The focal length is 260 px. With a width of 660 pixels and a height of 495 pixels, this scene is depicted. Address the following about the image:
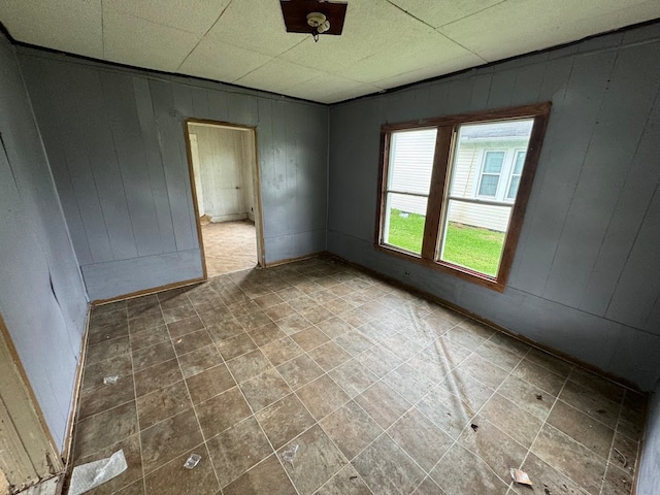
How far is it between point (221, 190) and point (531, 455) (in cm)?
748

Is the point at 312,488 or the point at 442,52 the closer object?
the point at 312,488

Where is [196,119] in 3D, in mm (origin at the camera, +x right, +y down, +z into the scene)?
(-1625, -1562, 3127)

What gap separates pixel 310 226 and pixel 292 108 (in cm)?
186

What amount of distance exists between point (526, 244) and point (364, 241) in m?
2.10

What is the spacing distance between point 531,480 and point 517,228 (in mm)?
1889

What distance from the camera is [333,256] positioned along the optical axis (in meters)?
4.75

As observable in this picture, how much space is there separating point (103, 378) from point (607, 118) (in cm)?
426

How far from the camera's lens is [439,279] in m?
3.12

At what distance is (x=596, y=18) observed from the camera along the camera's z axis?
162 centimetres

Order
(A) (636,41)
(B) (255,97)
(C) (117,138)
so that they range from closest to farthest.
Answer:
(A) (636,41), (C) (117,138), (B) (255,97)

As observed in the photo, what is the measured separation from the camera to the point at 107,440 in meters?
1.54

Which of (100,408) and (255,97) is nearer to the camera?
(100,408)

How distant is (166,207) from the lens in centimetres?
314

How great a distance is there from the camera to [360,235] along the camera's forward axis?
4.11 metres

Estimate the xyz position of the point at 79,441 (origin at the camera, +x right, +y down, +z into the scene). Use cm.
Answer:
(-150, 116, 154)

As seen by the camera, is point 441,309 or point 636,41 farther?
point 441,309

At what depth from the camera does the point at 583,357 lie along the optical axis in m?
2.21

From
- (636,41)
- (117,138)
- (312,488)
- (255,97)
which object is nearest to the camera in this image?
(312,488)

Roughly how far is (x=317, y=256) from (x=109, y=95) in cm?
341

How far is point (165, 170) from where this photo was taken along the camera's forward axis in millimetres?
3043

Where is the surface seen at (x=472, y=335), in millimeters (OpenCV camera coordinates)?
(1438, 888, 2588)

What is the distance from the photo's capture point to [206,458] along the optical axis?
1.46 meters
